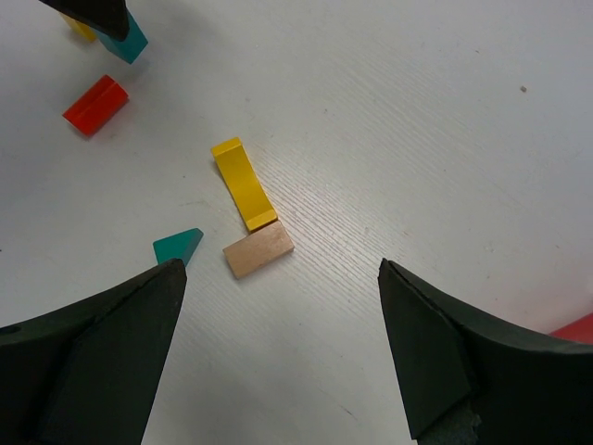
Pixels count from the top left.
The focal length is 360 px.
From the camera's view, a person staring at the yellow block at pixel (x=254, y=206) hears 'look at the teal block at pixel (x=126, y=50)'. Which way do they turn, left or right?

left

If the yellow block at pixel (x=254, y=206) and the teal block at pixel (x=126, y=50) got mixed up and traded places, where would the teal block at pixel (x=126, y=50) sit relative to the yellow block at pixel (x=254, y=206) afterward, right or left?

right

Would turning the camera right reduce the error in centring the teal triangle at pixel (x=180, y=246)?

no

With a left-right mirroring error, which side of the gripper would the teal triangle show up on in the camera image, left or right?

right

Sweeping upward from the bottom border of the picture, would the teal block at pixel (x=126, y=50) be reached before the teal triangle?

no

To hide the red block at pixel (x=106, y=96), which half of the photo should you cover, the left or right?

left

